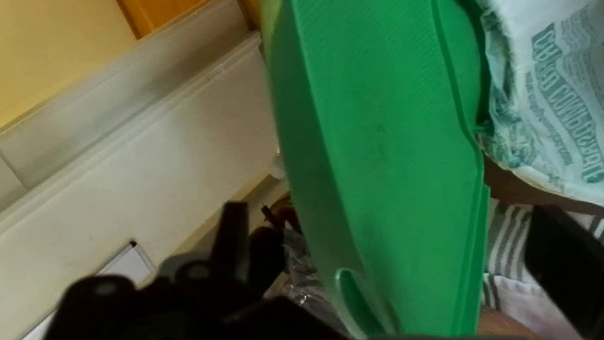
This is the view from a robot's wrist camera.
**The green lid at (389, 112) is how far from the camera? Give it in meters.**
0.266 m

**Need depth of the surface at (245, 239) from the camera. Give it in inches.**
5.7 in

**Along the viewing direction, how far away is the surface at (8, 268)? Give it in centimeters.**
162.0 cm

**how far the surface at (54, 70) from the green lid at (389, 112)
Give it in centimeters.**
282.4 cm

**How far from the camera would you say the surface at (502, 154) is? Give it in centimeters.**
37.0 cm

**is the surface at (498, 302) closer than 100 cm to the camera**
yes

